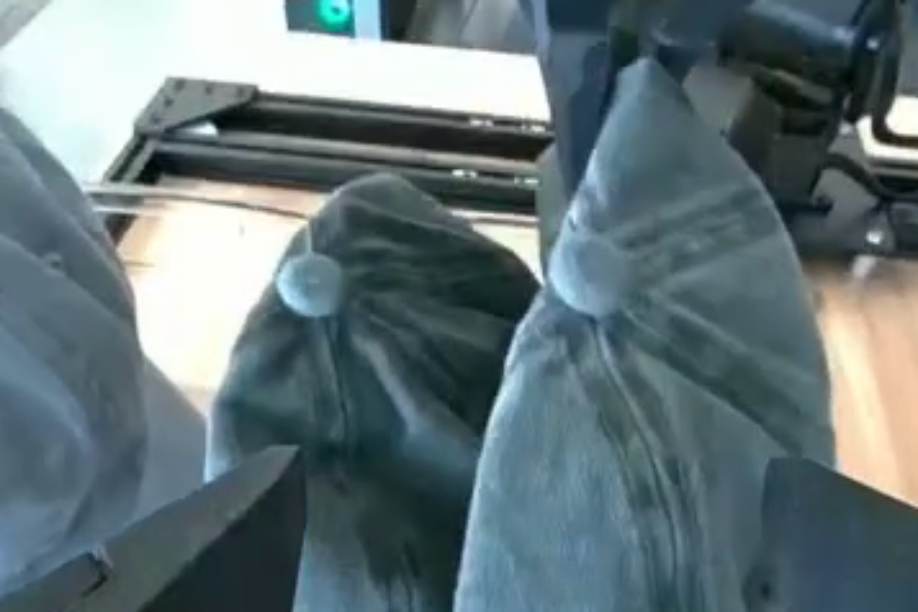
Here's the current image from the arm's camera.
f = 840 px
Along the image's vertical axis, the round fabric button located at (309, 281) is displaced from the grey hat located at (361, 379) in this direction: up.
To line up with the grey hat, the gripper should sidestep left.
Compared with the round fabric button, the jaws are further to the right in the image.
